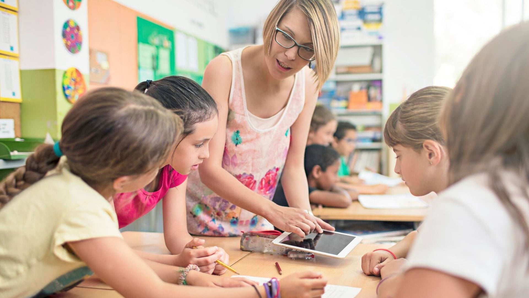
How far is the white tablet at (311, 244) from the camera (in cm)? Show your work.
Endpoints: (280, 234), (354, 248)
Physical span ≈ 22.5 cm
Span in pixels = √((354 − 280)² + (248 − 234)²) = 75 px
Focal length ≈ 420 px
Distance from the camera = focal length × physical span / span in pixels = 420 × 22.5 / 75 = 126.0 cm
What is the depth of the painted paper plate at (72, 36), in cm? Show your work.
Endpoints: (68, 19), (76, 53)
Physical span ≈ 19.8 cm
Span in pixels = √((76 − 68)² + (53 − 19)²) = 35 px
Distance from the camera = focal length × physical span / span in pixels = 420 × 19.8 / 35 = 237.6 cm
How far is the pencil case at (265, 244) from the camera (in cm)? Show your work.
Endpoints: (240, 245), (291, 249)
Physical span ≈ 16.2 cm
Span in pixels = √((291 − 240)² + (249 − 245)²) = 51 px
Distance from the camera = focal length × physical span / span in pixels = 420 × 16.2 / 51 = 133.4 cm
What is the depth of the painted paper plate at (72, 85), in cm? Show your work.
Endpoints: (73, 67), (73, 103)
Physical span ≈ 20.4 cm
Span in pixels = 103 − 67 = 36 px
Distance from the camera = focal length × physical span / span in pixels = 420 × 20.4 / 36 = 238.0 cm
